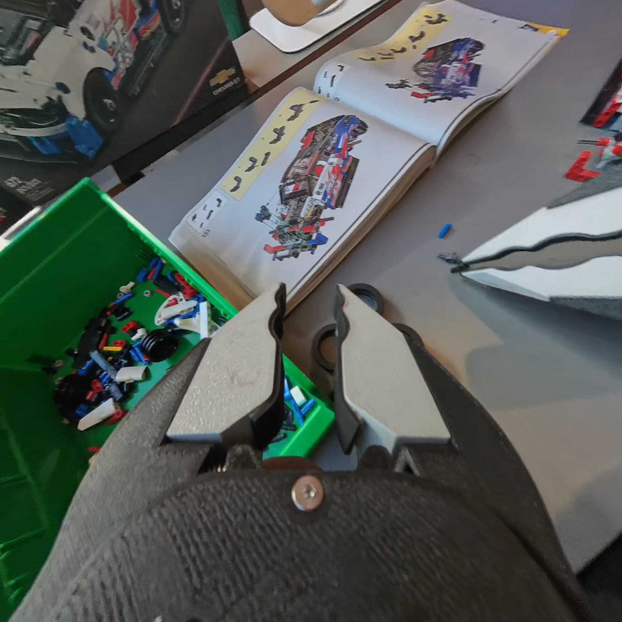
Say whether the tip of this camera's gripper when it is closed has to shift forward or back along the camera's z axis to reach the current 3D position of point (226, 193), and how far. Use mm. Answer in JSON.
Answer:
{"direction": "forward", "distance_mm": 166}

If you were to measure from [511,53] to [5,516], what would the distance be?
66.5 cm

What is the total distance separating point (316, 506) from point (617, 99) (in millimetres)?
421

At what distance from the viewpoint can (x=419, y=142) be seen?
25.9 cm

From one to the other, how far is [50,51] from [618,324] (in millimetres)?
628

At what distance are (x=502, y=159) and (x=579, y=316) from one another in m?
0.18

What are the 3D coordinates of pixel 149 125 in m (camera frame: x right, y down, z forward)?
(-0.243, -0.280, 0.394)

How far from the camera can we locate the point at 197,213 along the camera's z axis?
32.5cm

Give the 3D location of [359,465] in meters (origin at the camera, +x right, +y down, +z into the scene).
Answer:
(0.011, 0.034, 0.057)

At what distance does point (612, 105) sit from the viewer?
0.826 feet

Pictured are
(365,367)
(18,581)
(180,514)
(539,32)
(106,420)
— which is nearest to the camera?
(180,514)

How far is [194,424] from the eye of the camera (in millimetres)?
66

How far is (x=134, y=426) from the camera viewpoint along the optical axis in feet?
0.21

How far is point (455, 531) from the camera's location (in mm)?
45

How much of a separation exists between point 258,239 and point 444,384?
0.25 metres

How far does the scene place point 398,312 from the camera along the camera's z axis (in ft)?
0.80

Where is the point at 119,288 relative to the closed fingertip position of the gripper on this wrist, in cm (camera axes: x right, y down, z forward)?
(-22.3, -1.2, 15.1)

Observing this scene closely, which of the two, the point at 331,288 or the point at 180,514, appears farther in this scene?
the point at 331,288

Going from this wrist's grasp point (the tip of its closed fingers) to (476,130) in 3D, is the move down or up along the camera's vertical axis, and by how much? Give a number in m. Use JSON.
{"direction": "up", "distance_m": 0.191}

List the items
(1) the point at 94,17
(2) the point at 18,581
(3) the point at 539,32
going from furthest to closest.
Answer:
(3) the point at 539,32 → (1) the point at 94,17 → (2) the point at 18,581

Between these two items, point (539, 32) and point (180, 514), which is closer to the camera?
point (180, 514)

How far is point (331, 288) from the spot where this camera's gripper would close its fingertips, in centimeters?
11.5

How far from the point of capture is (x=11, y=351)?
0.860 feet

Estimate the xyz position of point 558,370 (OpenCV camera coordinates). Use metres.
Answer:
(0.192, 0.046, 0.203)

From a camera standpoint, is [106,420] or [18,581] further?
[106,420]

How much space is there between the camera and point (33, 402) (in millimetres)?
254

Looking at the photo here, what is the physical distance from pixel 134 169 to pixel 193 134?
103mm
